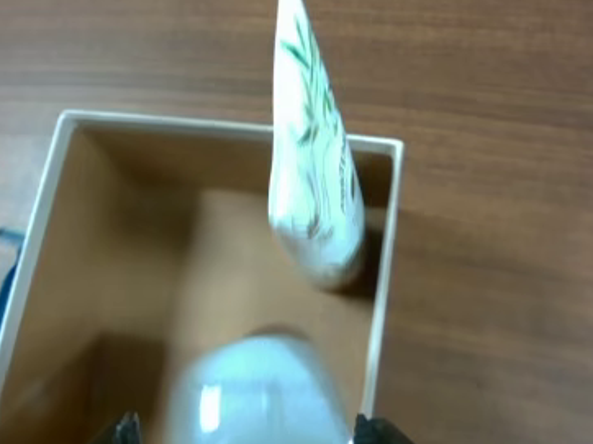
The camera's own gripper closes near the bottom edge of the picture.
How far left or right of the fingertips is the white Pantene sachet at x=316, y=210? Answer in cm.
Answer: 2 cm to the right
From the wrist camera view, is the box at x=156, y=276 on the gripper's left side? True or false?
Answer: True
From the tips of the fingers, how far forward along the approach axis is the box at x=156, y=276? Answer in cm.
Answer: 25 cm
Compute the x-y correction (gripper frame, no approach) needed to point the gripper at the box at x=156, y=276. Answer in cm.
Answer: 7 cm to the left; 10 cm down
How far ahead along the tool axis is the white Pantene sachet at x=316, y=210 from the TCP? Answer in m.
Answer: 0.10 m
